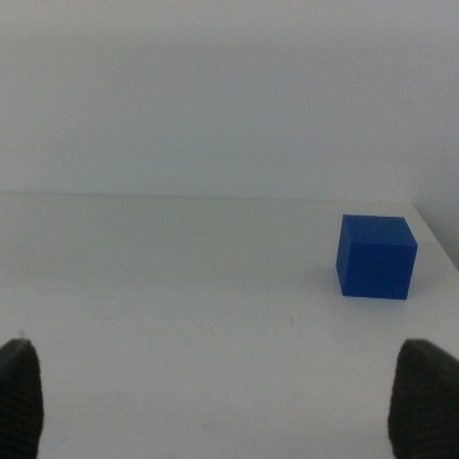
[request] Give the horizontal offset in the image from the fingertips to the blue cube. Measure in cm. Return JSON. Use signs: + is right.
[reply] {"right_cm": 14.2}
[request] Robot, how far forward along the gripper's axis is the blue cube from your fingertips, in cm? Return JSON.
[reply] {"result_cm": 32.1}
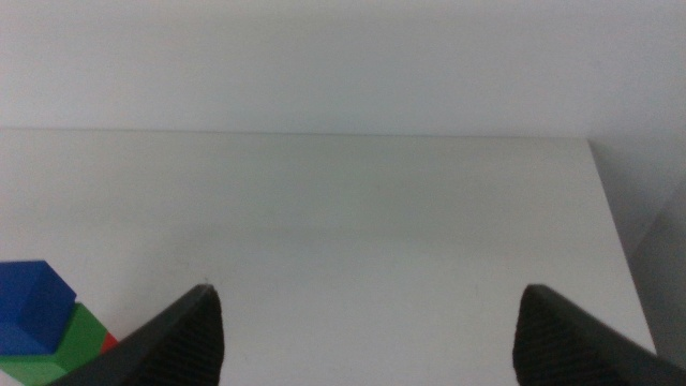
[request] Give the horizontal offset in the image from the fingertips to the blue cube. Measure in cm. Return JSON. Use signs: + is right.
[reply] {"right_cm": -22.1}
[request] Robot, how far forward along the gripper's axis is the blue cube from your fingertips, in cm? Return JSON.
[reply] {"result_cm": 19.3}
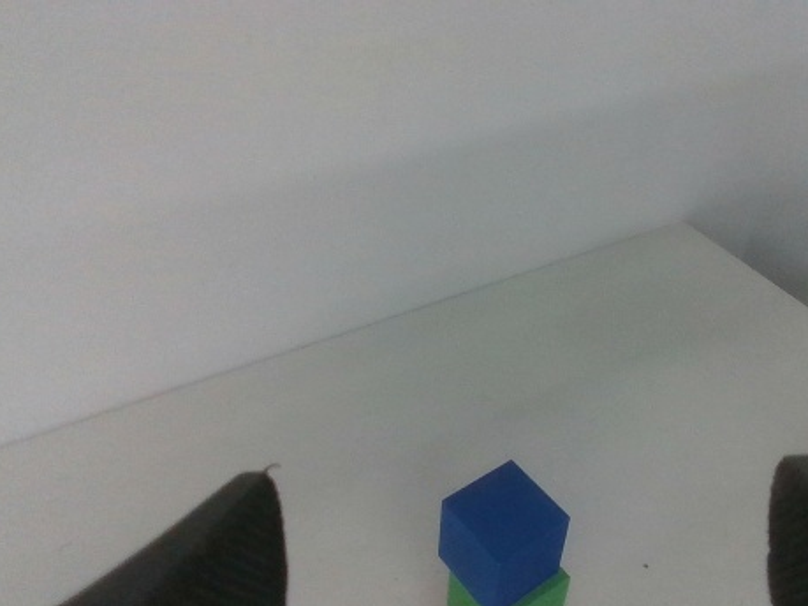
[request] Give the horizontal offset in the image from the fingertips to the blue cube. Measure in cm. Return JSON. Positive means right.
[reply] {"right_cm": -0.2}
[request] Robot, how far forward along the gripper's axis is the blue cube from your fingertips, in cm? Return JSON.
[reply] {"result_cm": 26.7}
